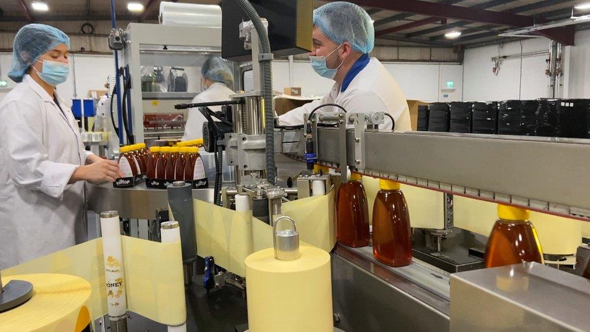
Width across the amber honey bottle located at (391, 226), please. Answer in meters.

About 0.075 meters.

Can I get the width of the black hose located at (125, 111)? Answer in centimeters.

Best guess: 2.6 centimeters.

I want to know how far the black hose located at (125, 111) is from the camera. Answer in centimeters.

Around 302.7 centimeters.

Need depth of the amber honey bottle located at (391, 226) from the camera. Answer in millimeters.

It's 1269 millimeters away.

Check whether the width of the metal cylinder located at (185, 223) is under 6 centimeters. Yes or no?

yes

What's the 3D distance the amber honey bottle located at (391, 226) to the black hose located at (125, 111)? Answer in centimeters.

Close to 207.3 centimeters.

